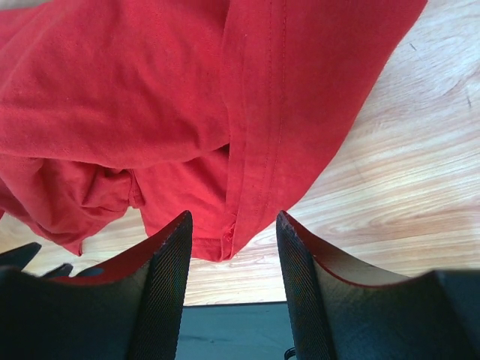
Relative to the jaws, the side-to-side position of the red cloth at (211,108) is 14 mm left.
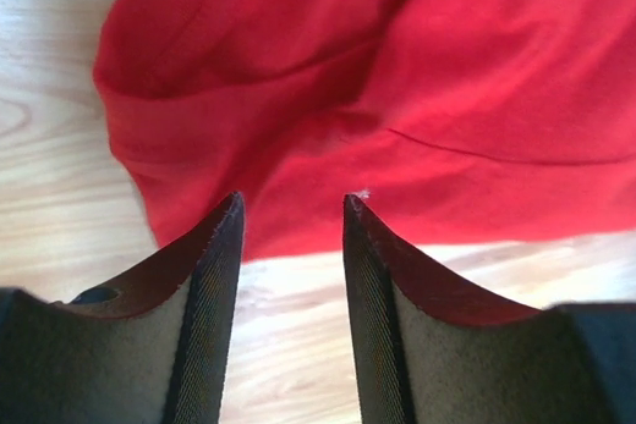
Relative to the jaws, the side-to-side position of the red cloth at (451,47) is 53 mm right.
